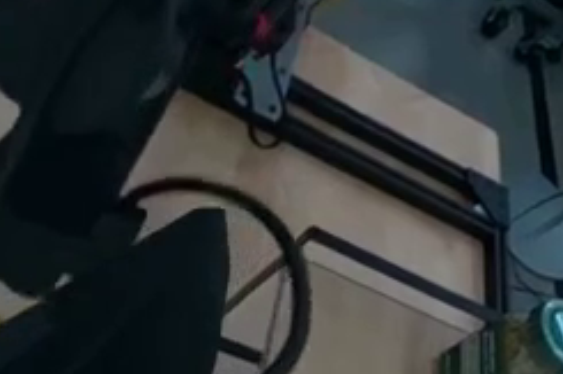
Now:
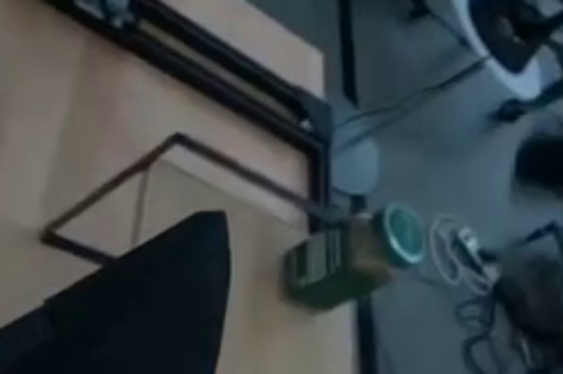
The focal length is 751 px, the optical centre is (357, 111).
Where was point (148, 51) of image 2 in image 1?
[311, 144]
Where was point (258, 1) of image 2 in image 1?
[446, 83]
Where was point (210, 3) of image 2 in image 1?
[373, 89]
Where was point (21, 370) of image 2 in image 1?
on the gripper
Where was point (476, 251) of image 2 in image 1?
out of view
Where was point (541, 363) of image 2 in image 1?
out of view
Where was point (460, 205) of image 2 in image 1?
out of view
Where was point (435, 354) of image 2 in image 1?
out of view
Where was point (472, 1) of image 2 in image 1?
out of view
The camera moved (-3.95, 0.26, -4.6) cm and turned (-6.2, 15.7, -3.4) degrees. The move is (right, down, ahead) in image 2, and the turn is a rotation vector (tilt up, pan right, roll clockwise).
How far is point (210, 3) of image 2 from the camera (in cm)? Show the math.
In image 1: (373, 89)
Lens distortion: small
With the camera's turn undone = (373, 89) rotated by (6.2, -15.7, 3.4) degrees = (166, -1)
Shift in x = 166 − 210 = -44 px
Pixels from centre = 166 − 357 = -191 px
Depth = (focal length × move right − pixels from centre × move ahead) ÷ shift = (751 × (-3.95) − (-191) × (-4.6)) ÷ (-44) = (-2966.45 − 878.6) ÷ (-44) = -3845.05 ÷ (-44) = 87.4 cm
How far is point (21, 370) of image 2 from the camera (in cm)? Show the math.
In image 1: it moves with the camera, so can't triangulate
Estimated depth ≈ 6.1 cm
